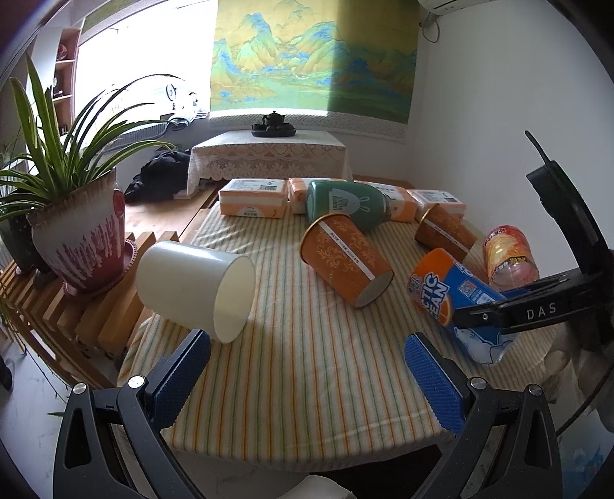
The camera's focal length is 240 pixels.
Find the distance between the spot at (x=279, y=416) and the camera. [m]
0.145 metres
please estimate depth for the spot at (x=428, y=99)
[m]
1.248 metres
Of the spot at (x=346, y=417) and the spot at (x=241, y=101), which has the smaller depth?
The spot at (x=346, y=417)
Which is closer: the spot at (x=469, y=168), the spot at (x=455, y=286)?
The spot at (x=455, y=286)
